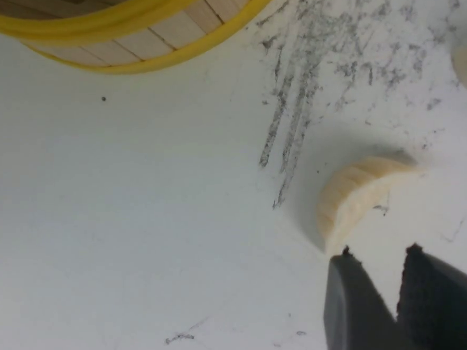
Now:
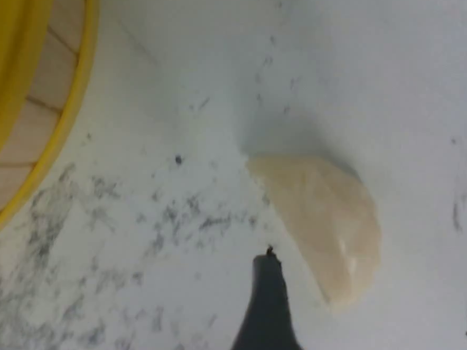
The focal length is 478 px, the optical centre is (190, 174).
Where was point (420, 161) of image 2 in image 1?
out of view
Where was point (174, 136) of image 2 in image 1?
out of view
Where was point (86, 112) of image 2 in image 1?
out of view
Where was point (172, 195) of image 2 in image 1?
out of view
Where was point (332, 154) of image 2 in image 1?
out of view
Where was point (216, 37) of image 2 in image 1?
out of view
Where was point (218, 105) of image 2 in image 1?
out of view
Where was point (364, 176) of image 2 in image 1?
out of view
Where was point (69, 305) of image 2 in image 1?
out of view
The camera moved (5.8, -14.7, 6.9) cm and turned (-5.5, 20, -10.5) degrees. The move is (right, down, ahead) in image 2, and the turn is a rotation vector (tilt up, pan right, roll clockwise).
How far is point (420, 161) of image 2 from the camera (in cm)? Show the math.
Match in image 1: out of view, so can't triangulate
Depth by eye ~ 17.8 cm
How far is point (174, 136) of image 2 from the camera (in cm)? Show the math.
Match in image 1: out of view, so can't triangulate
Depth by eye ~ 17.6 cm
